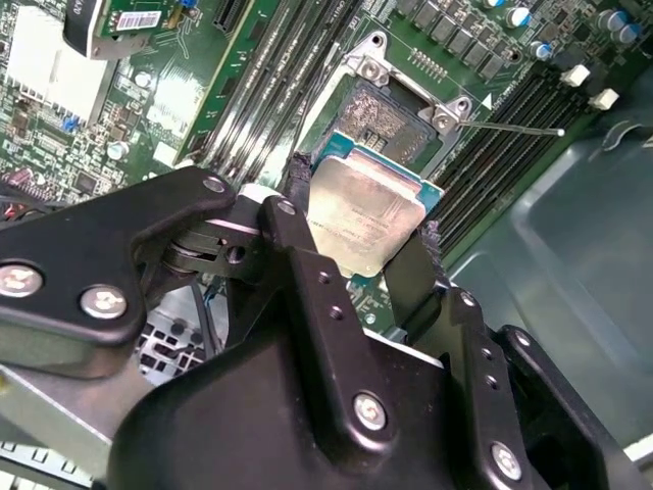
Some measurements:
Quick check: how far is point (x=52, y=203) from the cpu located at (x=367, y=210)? ~21.5 cm
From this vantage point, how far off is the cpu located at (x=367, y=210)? ~14.3 cm
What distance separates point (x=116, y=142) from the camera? ~23.1 cm
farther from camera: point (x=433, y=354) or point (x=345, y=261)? Point (x=345, y=261)
